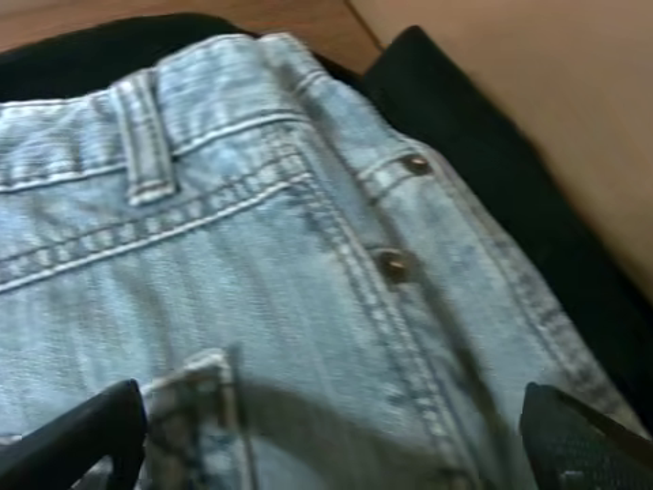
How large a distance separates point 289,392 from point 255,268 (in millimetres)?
36

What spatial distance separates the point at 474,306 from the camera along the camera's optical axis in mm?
132

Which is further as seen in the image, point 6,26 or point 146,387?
point 6,26

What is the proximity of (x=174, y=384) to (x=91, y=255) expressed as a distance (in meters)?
0.04

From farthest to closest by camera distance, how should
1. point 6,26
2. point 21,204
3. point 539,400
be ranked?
1. point 6,26
2. point 21,204
3. point 539,400

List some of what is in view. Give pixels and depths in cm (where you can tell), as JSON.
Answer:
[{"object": "waistband", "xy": [37, 151], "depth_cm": 14.2}, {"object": "metal rivet", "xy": [389, 263]}]

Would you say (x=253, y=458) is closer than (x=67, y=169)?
Yes

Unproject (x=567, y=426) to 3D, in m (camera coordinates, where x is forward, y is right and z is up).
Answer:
(0.077, 0.043, -0.032)

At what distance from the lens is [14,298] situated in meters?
0.12

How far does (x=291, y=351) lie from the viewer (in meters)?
0.12

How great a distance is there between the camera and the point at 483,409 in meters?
0.12

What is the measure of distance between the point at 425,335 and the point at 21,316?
10.7 centimetres

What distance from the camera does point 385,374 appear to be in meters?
0.12

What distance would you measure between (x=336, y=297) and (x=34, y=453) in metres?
0.08

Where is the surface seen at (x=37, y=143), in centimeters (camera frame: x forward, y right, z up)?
(14.3, -9.2, 3.2)

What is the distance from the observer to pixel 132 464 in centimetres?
9.0

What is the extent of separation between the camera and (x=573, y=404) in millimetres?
77

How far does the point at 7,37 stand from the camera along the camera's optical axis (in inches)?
10.40
